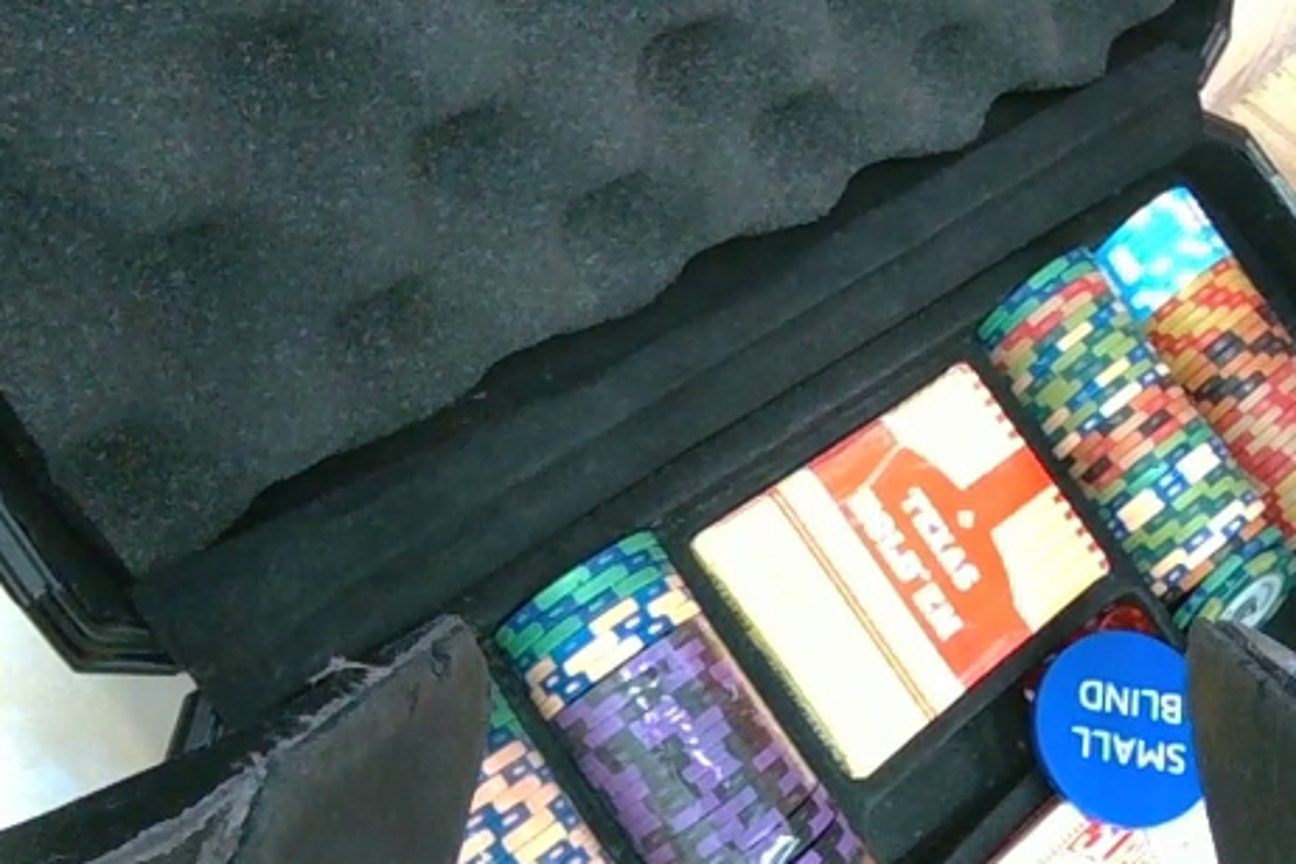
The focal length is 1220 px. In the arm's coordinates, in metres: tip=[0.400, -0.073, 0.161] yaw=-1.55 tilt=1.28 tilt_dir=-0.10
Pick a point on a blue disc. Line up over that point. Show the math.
Blue disc: pixel (1115, 730)
Going straight down, the gripper lands at: (646, 775)
Offset right in the image ≈ 0.116 m
Offset up in the image ≈ 0.020 m
Image right, in the arm's axes = (cos(yaw), sin(yaw)) = (cos(-1.55), sin(-1.55)) = (0.021, -1.000)
Image up, in the arm's axes = (-sin(yaw), cos(yaw)) = (1.000, 0.021)
Move = offset right × image right + offset up × image up = 0.116 × (0.021, -1.000) + 0.020 × (1.000, 0.021) = (0.022, -0.116) m
Goal = tip + move = (0.400, -0.073) + (0.022, -0.116) = (0.422, -0.189) m
Distance to move = √(0.022² + (-0.116)²) = 0.118 m
Lined up before the move (within 0.02 m)? 0.118 ≥ 0.02, so no
